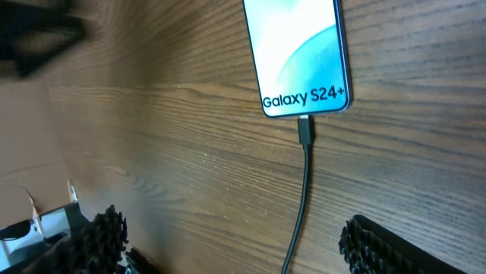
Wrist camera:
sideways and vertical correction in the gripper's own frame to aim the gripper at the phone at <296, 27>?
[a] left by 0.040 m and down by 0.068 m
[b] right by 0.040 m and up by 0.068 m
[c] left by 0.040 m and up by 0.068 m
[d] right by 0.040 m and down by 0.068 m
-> [b]
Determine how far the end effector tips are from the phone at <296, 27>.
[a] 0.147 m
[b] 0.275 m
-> [a]
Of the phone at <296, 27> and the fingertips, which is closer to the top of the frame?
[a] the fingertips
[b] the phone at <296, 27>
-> [b]
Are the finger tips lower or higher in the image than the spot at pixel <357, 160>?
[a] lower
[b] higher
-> [a]
